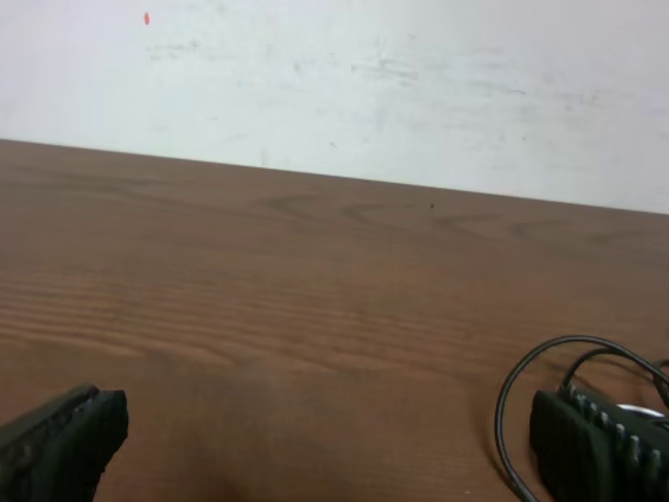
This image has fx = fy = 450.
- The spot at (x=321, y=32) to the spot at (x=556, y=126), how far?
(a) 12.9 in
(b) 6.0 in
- a
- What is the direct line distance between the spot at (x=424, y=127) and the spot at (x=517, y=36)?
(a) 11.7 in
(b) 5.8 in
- b
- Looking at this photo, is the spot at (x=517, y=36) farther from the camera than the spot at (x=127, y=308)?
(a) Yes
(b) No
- a
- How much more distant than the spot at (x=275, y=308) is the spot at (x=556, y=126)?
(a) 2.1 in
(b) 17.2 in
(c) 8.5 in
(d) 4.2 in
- c
